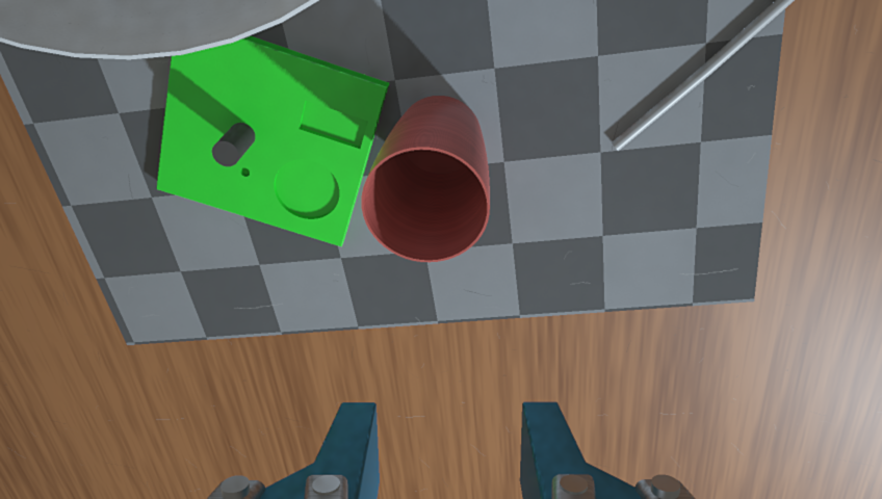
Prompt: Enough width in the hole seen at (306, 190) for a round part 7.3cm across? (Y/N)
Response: N

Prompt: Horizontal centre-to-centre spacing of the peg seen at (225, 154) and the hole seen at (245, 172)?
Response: around 2.3cm

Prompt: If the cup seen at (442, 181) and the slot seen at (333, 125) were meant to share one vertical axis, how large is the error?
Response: around 5.9cm

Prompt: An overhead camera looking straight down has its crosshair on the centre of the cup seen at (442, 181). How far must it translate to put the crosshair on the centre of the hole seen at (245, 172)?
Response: around 11.5cm

